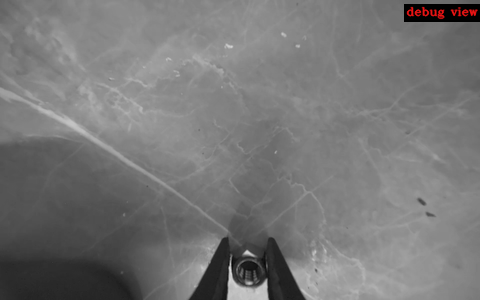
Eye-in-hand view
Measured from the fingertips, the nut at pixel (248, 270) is 0.014 m away.
